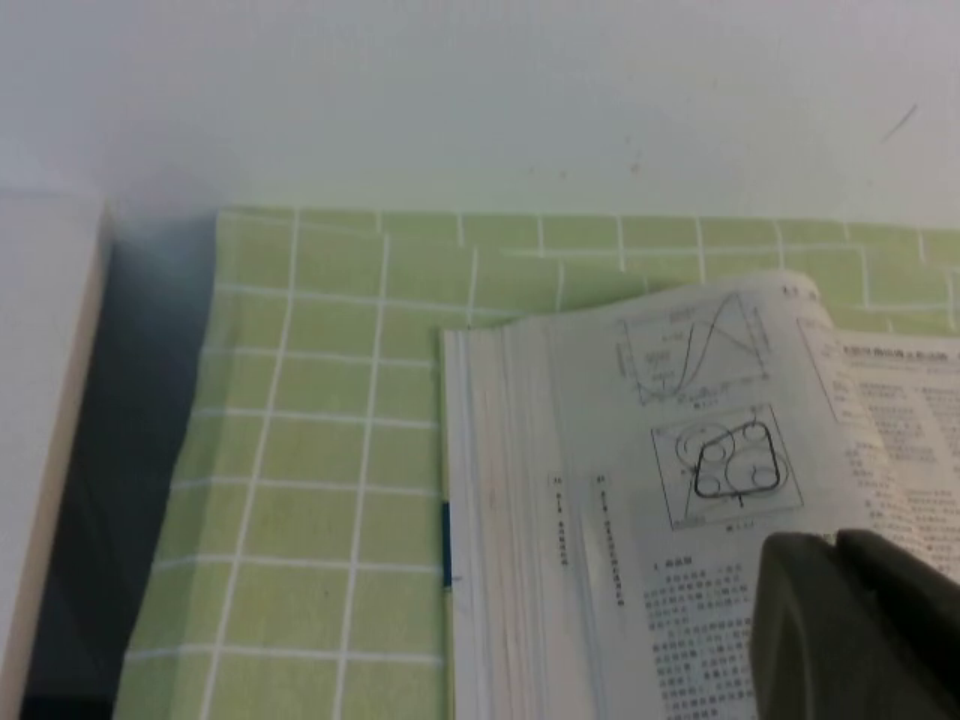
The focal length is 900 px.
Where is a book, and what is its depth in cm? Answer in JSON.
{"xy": [632, 441], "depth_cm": 44.0}
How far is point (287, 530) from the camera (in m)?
0.41
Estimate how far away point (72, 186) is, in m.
0.55
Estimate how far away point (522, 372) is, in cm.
48.9
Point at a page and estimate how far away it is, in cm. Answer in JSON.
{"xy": [717, 431], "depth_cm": 42.8}
